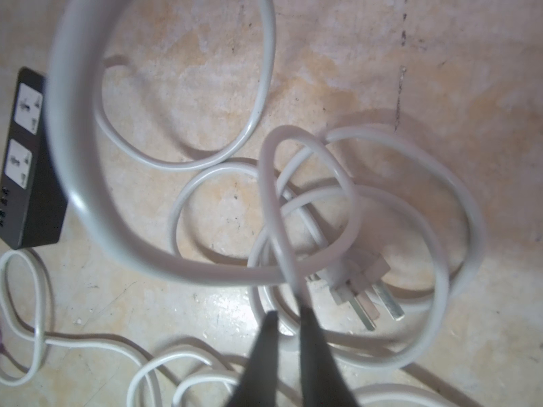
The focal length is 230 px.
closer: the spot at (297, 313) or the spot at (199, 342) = spot at (297, 313)
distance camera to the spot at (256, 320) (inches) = 7.0
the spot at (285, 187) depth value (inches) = 6.5
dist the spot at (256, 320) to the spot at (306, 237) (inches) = 2.9
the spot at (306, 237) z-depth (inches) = 6.4
